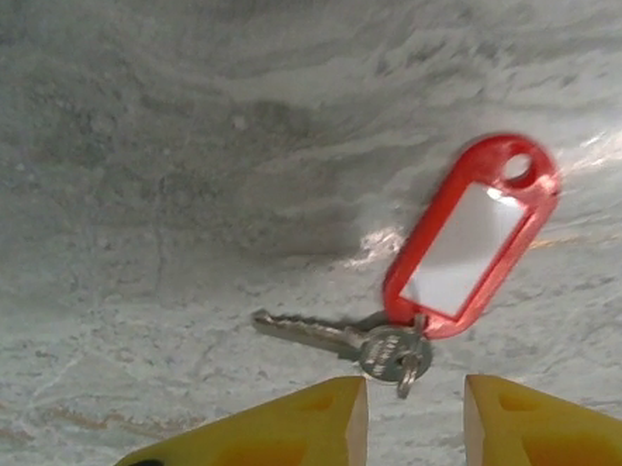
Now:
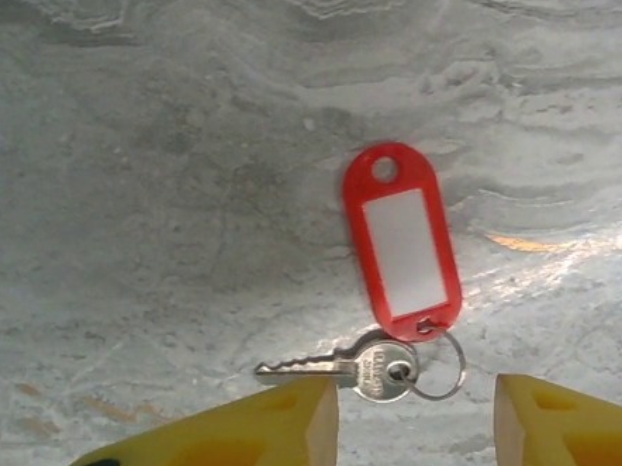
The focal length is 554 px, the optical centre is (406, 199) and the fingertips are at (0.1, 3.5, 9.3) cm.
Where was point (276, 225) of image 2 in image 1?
[219, 237]
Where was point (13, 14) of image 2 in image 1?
out of view
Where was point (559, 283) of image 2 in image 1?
[560, 281]
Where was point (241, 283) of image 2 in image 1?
[191, 298]
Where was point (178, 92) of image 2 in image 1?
[74, 95]
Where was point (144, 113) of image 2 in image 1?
[40, 123]
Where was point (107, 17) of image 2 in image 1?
out of view
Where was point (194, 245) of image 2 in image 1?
[131, 263]
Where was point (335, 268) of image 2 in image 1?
[294, 278]
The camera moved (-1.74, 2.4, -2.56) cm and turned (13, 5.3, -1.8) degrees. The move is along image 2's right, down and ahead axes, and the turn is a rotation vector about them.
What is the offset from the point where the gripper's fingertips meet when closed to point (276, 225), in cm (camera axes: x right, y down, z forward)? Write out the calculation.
Same point in image 1: (219, 237)
Lens distortion: small
Corrected for the turn = (219, 237) rotated by (-13, -5.3, 1.8) degrees = (147, 364)
Shift in y = 364 − 225 = 139 px
Pixels from centre = 364 − 199 = 165 px
Depth = (focal length × move down − pixels from centre × move ahead) / shift = (554 × 2.4 − 165 × (-2.56)) / 139 = (1329.6 − (-422.4)) / 139 = 1752 / 139 = 12.6 cm
Right of the camera = (x − centre x) × depth / focal length = (276 − 406) × 12.6 / 554 = -3.0 cm
Down from the camera = (y − centre y) × depth / focal length = (225 − 199) × 12.6 / 554 = 0.6 cm
From the fingertips = (right, down, depth) − fingertips = (-3.0, 0.6, 12.6) − (0.1, 3.5, 9.3) = (-3.1, -2.9, 3.3) cm
Between the fingers? no
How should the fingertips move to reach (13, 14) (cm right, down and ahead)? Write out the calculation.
Same point in image 1: out of view, so can't triangulate
Depth by eye ≈ 10.9 cm
Right of the camera ≈ -7.9 cm
Down from the camera ≈ -3.7 cm
From the fingertips = (right, down, depth) − fingertips = (-7.9, -3.7, 10.9) − (0.1, 3.5, 9.3) = (-8.0, -7.2, 1.6) cm
Between the fingers? no
